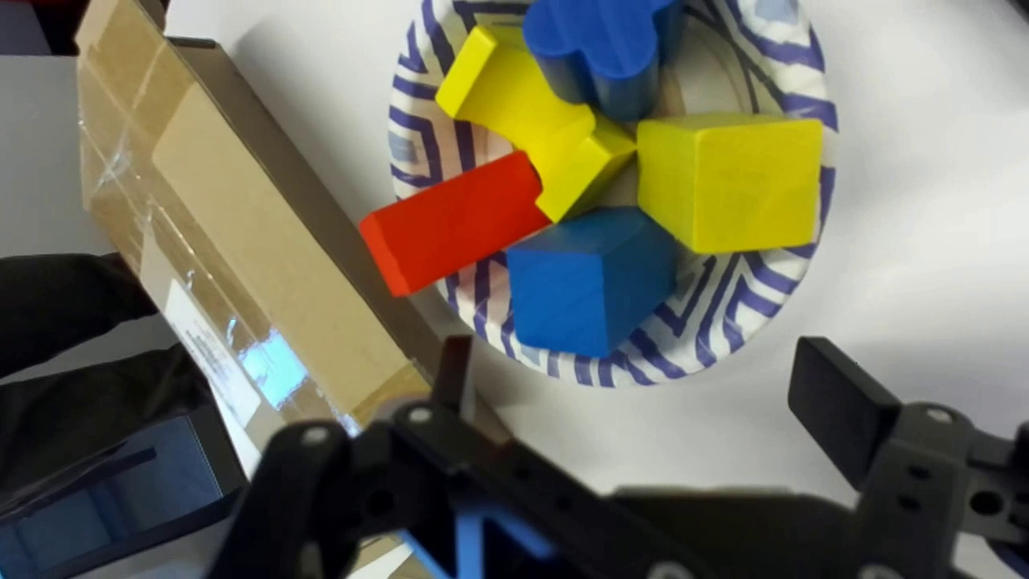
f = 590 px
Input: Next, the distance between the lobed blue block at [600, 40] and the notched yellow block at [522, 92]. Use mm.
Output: 46
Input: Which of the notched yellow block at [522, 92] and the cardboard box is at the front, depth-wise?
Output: notched yellow block
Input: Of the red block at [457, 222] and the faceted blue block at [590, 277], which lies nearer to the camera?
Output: faceted blue block
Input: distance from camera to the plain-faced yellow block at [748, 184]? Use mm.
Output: 132
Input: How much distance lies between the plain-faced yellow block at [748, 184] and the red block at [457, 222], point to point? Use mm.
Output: 91
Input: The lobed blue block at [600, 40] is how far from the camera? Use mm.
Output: 146
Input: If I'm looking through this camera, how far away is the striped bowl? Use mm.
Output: 176
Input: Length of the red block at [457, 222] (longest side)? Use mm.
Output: 62
